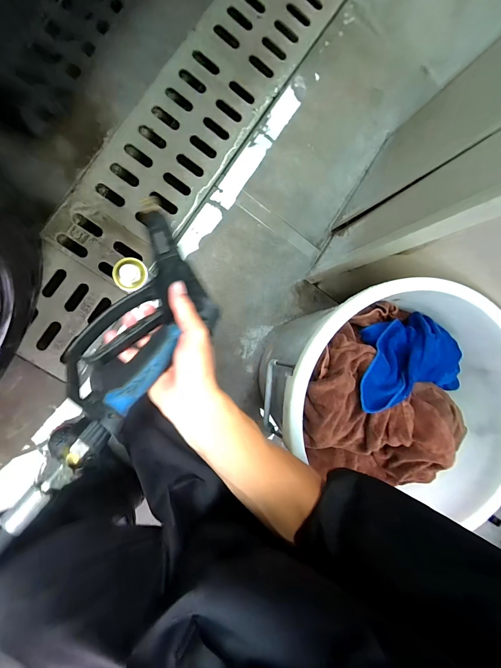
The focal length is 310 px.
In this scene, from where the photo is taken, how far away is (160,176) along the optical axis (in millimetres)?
783

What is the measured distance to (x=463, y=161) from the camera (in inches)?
17.00

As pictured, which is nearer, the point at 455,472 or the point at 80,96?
the point at 455,472

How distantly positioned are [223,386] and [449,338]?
20.34 inches

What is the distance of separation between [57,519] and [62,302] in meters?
0.540

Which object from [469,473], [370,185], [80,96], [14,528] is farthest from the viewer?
[370,185]

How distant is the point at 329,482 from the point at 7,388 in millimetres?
768

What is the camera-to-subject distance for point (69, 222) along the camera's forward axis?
0.743 m

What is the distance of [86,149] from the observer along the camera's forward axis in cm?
74.4

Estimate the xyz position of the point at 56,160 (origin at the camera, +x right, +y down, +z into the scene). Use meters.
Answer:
(-0.467, -0.420, 0.757)

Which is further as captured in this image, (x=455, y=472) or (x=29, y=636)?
(x=455, y=472)

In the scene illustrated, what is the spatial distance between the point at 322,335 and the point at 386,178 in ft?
2.063

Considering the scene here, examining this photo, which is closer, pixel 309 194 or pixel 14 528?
pixel 14 528

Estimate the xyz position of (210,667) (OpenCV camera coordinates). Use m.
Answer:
(-0.029, 0.247, 0.233)

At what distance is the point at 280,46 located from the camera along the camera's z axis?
2.720 feet

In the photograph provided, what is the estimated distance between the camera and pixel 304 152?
848 mm

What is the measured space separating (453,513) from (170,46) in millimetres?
1217

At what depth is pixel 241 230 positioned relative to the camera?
0.821 meters

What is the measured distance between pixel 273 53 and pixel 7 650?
1191mm

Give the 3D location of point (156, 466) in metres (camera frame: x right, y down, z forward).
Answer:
(-0.142, 0.200, 0.474)

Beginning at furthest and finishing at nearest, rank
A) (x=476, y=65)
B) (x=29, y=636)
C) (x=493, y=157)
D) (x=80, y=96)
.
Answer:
(x=80, y=96) → (x=476, y=65) → (x=493, y=157) → (x=29, y=636)

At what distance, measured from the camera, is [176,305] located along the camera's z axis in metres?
0.327

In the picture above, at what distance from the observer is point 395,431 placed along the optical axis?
1.602 feet
